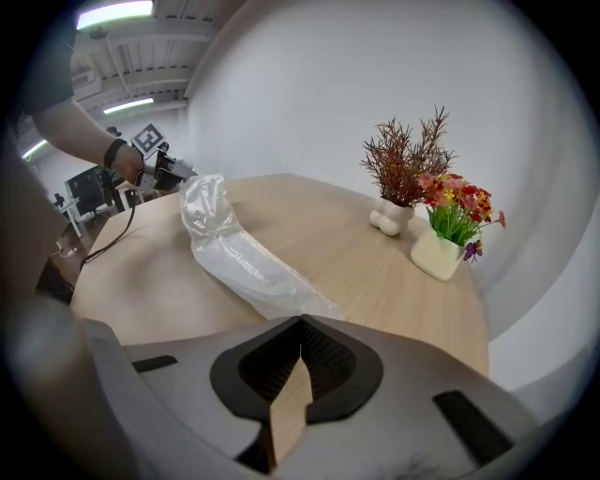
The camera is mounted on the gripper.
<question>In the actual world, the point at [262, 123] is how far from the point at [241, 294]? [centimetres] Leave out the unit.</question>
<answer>129.3</answer>
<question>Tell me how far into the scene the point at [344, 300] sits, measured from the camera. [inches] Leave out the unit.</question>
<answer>6.9</answer>
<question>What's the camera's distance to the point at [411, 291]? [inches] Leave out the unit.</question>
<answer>7.4</answer>
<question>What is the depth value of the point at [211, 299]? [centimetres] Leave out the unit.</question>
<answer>15.5</answer>
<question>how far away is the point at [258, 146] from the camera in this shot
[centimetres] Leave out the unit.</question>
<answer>106.0</answer>
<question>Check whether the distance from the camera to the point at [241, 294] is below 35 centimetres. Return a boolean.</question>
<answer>True</answer>
